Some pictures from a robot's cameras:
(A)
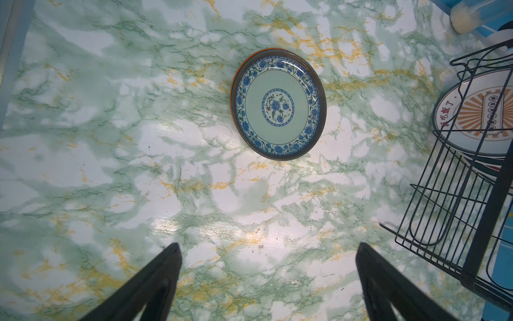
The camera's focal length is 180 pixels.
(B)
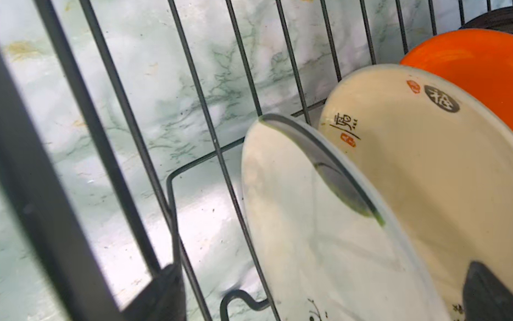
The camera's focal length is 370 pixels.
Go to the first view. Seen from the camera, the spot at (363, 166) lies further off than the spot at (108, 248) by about 0.120 meters.
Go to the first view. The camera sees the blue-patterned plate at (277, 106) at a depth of 0.276 meters.
